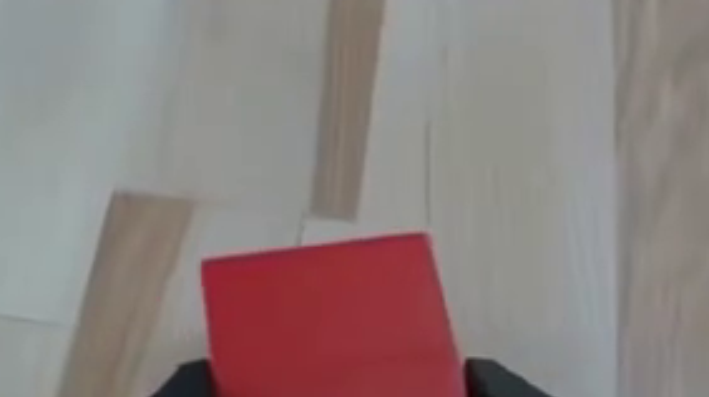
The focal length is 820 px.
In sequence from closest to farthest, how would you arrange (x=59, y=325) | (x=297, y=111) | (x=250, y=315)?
1. (x=250, y=315)
2. (x=59, y=325)
3. (x=297, y=111)

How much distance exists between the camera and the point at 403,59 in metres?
0.16

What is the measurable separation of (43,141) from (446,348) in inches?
3.44

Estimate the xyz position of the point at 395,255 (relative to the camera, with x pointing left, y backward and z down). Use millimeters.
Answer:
(-5, -104, 7)

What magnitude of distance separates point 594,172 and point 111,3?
0.319ft

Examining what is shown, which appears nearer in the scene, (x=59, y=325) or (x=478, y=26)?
(x=59, y=325)

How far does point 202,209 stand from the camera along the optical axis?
0.14m

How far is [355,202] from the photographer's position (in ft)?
0.47

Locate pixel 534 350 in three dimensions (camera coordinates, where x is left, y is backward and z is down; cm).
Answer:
(-2.8, -13.2, 2.4)

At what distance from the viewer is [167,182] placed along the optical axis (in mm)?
143

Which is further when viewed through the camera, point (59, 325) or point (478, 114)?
point (478, 114)

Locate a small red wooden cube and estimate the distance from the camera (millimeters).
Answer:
(333, 350), 98 millimeters

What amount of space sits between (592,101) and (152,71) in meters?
0.08

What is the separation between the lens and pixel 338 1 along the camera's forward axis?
6.48 inches

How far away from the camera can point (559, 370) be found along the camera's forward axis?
0.430 feet

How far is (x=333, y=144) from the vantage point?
0.15 metres

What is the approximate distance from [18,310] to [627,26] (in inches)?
4.85

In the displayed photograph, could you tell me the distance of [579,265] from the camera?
0.14 metres
